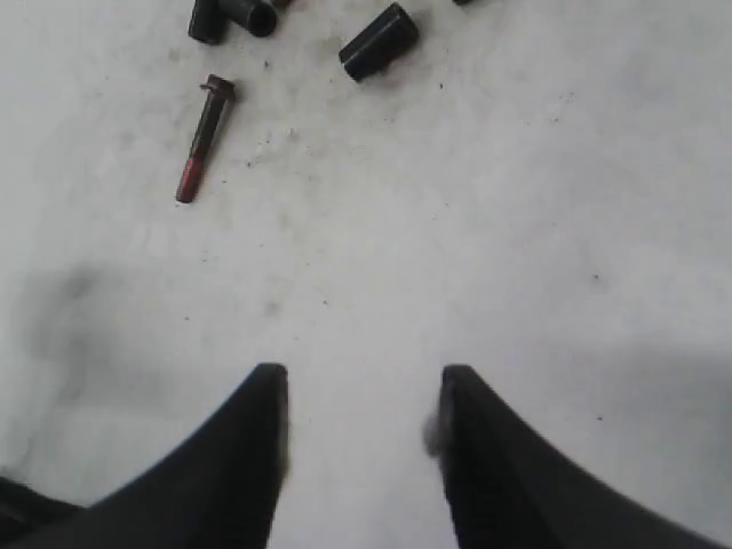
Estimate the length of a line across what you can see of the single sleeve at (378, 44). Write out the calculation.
Physical size ≈ 1.9 cm
Edges: (364, 29), (393, 61)
Apparent size = sqrt((393 - 364)^2 + (61 - 29)^2) = 43 px
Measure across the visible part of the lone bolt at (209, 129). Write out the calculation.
Physical size ≈ 7.0 cm
Edges: (192, 200), (222, 78)
Apparent size = sqrt((222 - 192)^2 + (200 - 78)^2) = 126 px
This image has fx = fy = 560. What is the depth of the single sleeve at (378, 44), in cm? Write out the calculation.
Distance = focal length * physical size / apparent size = 560 * 1.9 / 43 = 24.7 cm
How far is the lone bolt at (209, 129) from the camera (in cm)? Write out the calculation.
Distance = focal length * physical size / apparent size = 560 * 7.0 / 126 = 31.1 cm
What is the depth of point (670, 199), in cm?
18.8
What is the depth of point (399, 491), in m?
0.23
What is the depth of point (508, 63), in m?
0.23
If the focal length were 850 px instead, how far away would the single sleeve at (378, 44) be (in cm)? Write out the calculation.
Distance = focal length * physical size / apparent size = 850 * 1.9 / 43 = 37.6 cm
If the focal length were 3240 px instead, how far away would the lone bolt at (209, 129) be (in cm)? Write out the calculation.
Distance = focal length * physical size / apparent size = 3240 * 7.0 / 126 = 180.0 cm
